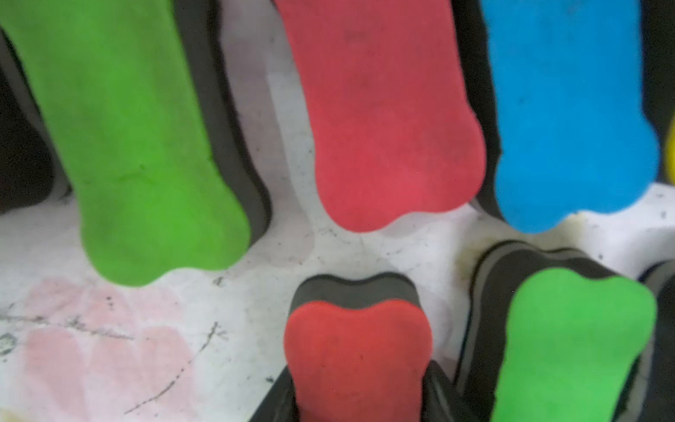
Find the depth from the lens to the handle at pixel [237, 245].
This image doesn't seem to have a handle in it.
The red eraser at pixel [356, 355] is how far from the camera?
7.2 cm.
